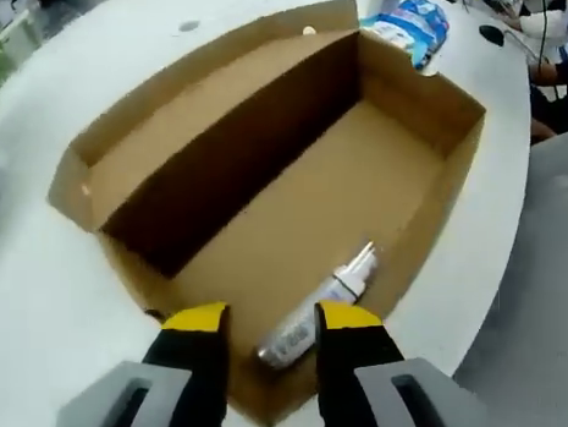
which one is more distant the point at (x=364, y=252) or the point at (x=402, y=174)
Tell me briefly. The farther one is the point at (x=402, y=174).
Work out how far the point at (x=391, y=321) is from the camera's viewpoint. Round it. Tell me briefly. The depth is 8 in.
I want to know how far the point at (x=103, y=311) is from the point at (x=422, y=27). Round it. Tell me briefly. Looks like 23 in.
